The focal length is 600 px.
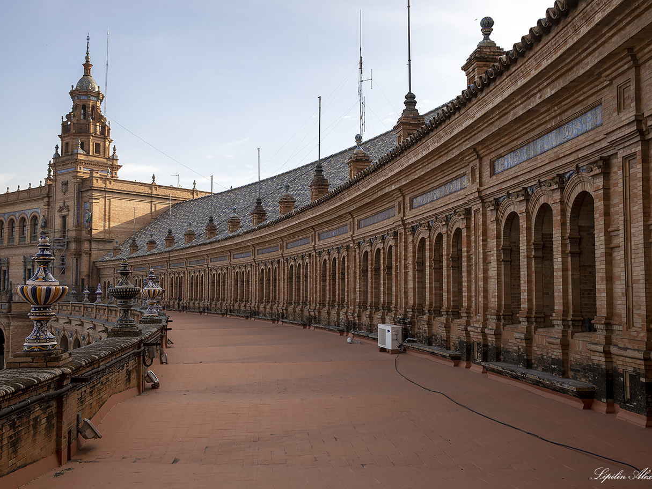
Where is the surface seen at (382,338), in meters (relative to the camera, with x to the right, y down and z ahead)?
(1.73, 2.86, 18.30)

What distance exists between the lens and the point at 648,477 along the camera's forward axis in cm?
636

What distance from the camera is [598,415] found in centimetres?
919

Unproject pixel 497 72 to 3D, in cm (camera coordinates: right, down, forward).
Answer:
(346, -348, 1217)

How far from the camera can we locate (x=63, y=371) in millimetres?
7145

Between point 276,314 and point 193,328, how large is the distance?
769 cm

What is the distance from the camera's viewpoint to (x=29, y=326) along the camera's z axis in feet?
148

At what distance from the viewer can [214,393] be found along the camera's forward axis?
1145 centimetres

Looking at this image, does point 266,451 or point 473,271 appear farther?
point 473,271

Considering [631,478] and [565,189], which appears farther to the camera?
[565,189]

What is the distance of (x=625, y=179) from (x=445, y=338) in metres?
8.32

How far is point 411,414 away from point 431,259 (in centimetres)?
913

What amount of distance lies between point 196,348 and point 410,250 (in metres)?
7.72

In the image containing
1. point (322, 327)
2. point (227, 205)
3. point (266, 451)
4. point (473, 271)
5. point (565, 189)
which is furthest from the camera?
point (227, 205)

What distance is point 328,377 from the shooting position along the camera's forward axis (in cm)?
1335

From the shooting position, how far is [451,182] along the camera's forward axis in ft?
54.1

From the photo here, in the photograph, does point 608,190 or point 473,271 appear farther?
point 473,271

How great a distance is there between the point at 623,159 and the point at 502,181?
14.1 feet

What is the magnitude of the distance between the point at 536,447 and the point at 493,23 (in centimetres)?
1211

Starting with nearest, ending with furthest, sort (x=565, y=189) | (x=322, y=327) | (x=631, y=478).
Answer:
(x=631, y=478) < (x=565, y=189) < (x=322, y=327)

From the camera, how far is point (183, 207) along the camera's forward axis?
74.8 meters

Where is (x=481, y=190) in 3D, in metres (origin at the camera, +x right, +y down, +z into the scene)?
(3.75, -1.31, 14.54)

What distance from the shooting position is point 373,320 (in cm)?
2344
